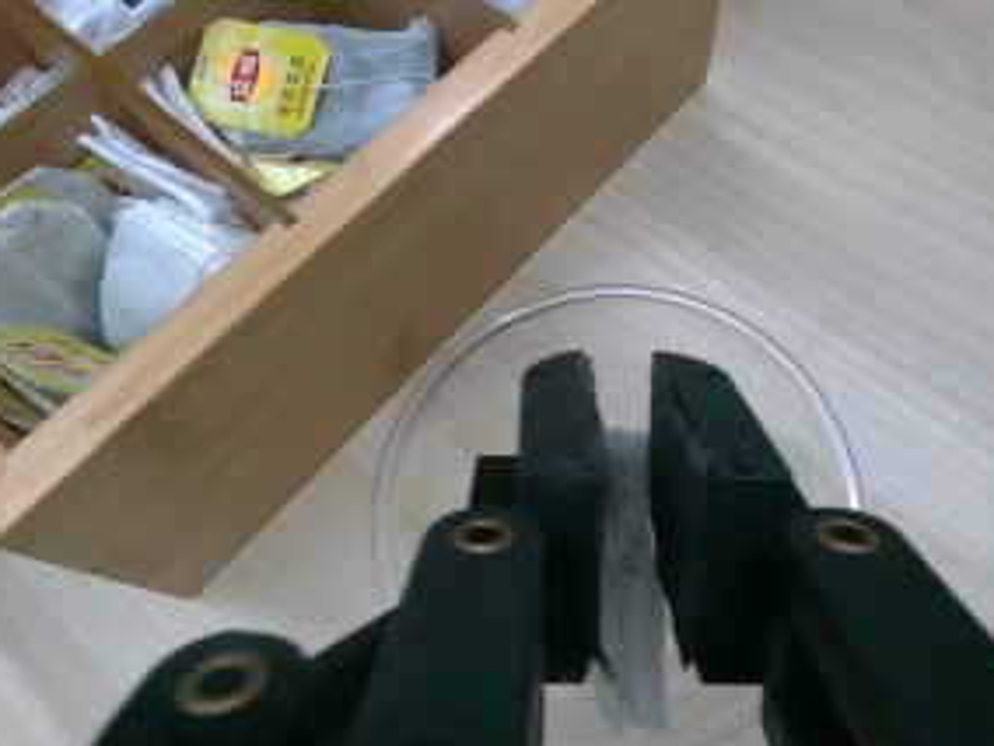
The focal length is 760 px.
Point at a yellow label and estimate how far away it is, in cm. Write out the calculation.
Pixel: (260, 64)
Edge pixels: (197, 65), (317, 89)
Apparent span = sqrt((317 - 197)^2 + (89 - 65)^2) = 122 px
Physical span: about 3.1 cm
Distance from the camera = focal length * physical span / apparent span = 760 * 3.1 / 122 = 19.3 cm
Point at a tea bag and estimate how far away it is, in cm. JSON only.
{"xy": [386, 61], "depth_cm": 19.0}
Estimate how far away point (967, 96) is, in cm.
25.8
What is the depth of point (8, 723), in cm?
19.0
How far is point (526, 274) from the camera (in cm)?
23.7
